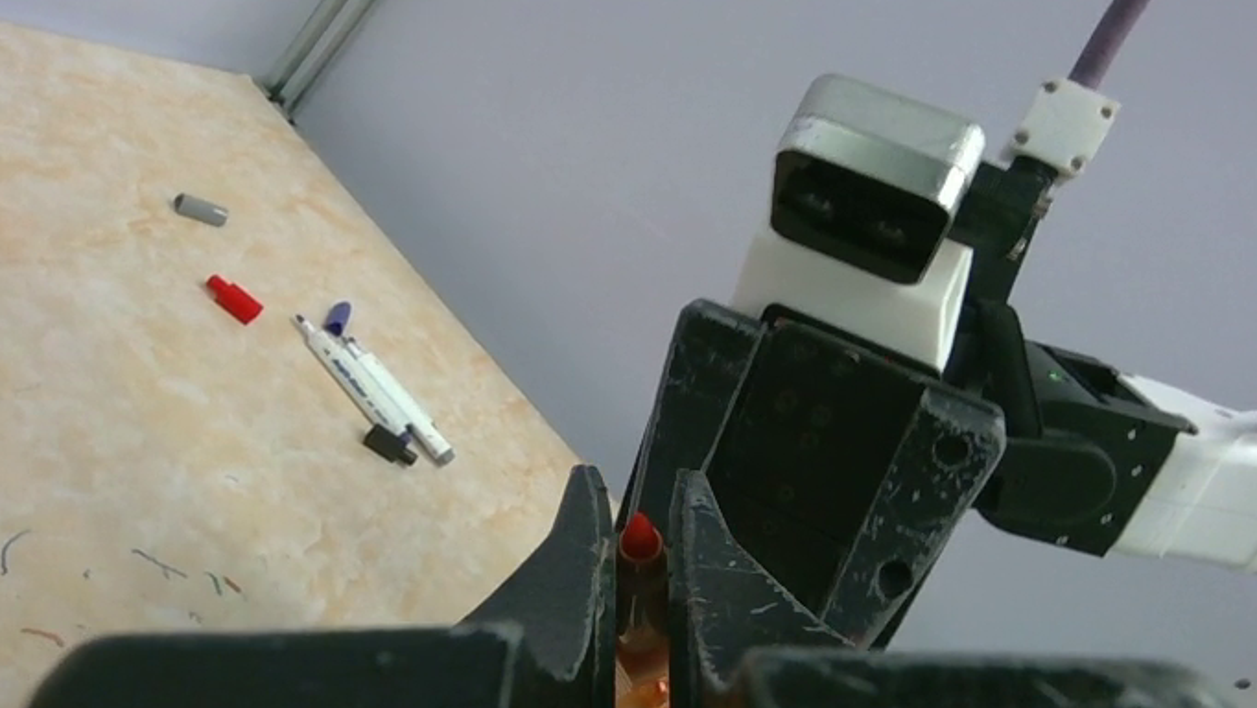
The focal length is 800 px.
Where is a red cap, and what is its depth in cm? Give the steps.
Position in the image: (234, 301)
Opposite edges: (208, 279), (254, 316)
Size in pixels = √((254 - 208)² + (316 - 279)²) = 59 px
Real size ≈ 3.5 cm
Depth = focal length × real size / size in pixels = 800 × 3.5 / 59 = 47.5 cm
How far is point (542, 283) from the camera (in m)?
0.754
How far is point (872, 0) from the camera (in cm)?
63.0
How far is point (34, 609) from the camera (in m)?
0.296
